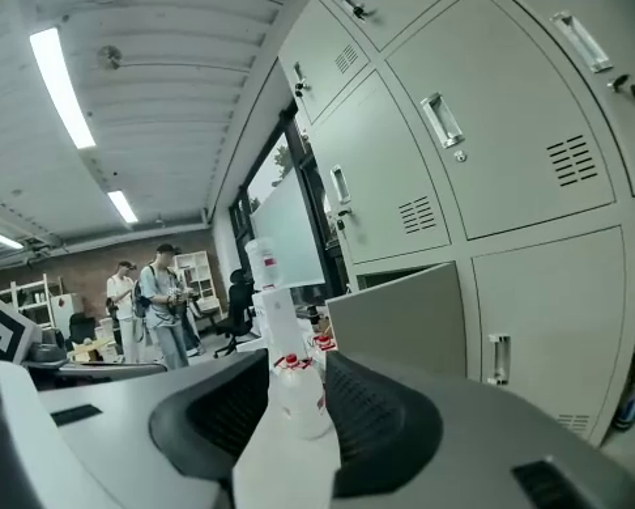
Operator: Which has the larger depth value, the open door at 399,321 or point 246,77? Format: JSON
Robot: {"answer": "point 246,77"}
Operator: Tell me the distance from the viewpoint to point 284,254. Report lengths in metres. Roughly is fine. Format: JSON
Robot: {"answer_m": 2.57}
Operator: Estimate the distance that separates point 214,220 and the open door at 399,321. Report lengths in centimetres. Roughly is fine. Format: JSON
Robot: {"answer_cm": 459}
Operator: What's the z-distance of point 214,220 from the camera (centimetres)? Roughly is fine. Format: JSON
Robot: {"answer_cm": 408}
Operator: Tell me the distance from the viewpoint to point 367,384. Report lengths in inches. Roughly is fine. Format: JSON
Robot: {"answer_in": 3}
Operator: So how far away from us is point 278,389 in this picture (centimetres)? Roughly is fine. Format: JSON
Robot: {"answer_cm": 102}
